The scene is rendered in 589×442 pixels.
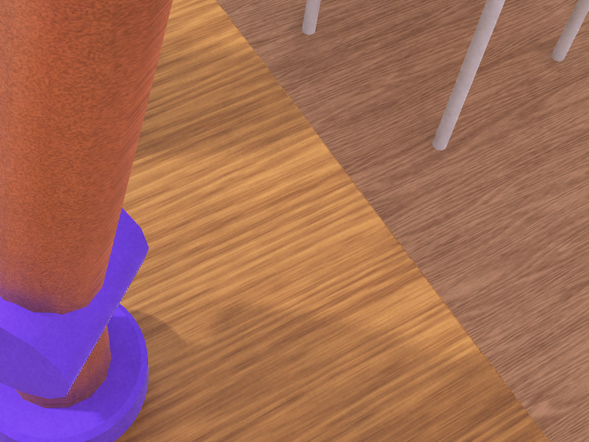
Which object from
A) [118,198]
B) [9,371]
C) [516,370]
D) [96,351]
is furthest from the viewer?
[516,370]

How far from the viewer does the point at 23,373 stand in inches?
19.86

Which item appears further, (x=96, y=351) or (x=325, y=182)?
(x=325, y=182)

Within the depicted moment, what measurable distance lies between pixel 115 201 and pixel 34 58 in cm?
11.6

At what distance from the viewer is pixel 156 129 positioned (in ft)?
2.468

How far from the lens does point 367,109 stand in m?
1.923

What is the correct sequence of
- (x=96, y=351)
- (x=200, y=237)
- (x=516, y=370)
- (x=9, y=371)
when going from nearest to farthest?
(x=9, y=371) → (x=96, y=351) → (x=200, y=237) → (x=516, y=370)

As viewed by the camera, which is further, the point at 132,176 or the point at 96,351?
the point at 132,176

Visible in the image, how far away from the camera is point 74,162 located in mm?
353

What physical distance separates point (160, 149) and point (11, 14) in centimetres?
45.7

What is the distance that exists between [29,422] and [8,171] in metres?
0.264

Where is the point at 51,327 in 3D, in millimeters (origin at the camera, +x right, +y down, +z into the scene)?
(-120, 53, 476)

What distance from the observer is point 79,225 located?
0.400m

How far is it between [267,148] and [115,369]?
0.755ft

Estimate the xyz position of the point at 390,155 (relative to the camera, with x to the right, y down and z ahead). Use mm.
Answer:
(187, -128, 1868)

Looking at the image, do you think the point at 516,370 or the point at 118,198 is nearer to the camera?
the point at 118,198

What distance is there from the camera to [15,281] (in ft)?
1.465

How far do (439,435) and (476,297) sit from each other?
3.608 feet

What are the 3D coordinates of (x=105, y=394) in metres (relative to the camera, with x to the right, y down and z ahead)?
(-0.117, 0.107, 0.596)

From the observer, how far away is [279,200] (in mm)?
729

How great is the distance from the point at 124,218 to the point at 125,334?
128 mm

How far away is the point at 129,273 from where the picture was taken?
52.6cm

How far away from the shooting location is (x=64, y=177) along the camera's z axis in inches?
14.25
